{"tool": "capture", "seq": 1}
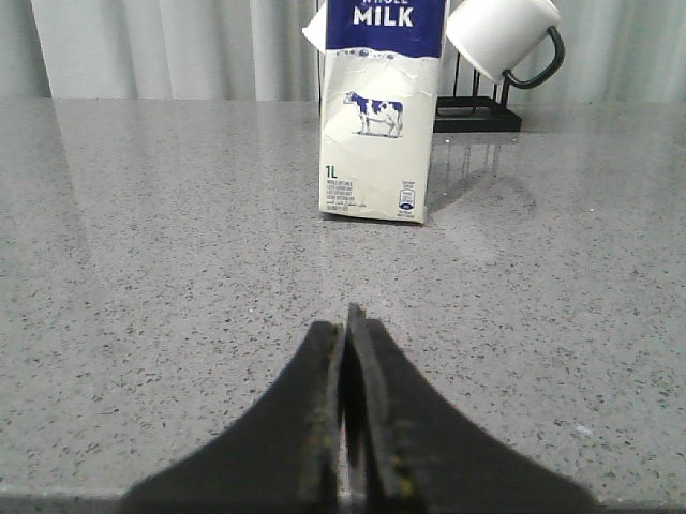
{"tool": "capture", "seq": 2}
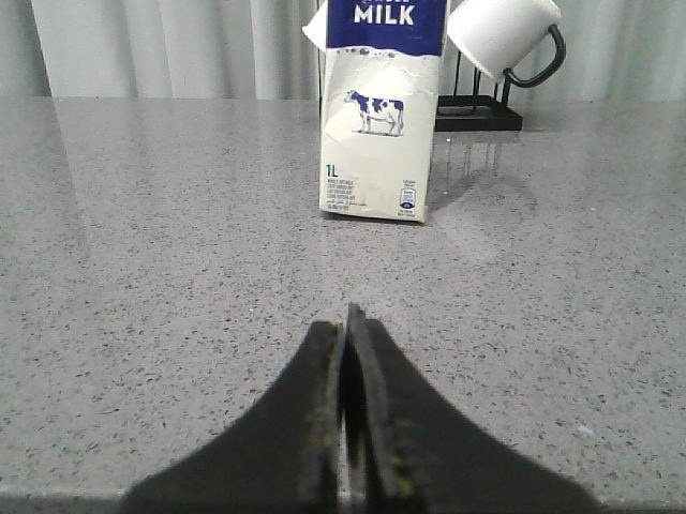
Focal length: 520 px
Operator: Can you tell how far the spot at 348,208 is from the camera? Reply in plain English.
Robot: I'd say 36.1 centimetres.
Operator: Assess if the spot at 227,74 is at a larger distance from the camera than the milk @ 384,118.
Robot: Yes.
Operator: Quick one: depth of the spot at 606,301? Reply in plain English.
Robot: Approximately 27.5 centimetres.
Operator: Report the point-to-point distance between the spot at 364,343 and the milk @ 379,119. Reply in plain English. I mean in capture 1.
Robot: Around 24.6 centimetres, point to point.
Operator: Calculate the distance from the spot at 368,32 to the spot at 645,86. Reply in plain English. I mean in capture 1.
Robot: ~62.1 centimetres
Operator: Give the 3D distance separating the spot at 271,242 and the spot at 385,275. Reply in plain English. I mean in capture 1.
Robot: Approximately 8.3 centimetres.
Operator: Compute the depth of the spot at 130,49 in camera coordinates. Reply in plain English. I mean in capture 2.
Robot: 74.3 centimetres, roughly.
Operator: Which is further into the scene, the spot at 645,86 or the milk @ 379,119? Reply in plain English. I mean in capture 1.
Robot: the spot at 645,86
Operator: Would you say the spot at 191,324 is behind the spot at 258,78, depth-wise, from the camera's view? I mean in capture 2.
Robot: No.
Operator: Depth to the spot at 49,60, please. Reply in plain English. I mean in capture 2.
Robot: About 73.5 centimetres.
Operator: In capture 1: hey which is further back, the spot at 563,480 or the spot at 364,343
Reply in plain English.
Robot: That would be the spot at 364,343.
